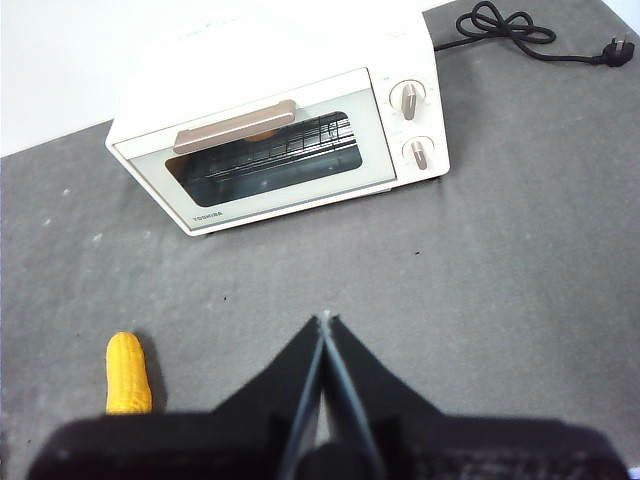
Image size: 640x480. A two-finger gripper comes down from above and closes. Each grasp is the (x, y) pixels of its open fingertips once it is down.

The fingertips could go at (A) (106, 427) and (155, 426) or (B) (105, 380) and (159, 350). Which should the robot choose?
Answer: B

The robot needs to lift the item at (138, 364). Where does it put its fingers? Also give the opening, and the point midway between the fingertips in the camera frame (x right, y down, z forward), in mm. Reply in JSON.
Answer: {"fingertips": [[102, 397], [165, 351]], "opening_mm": 85, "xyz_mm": [-227, 159, 531]}

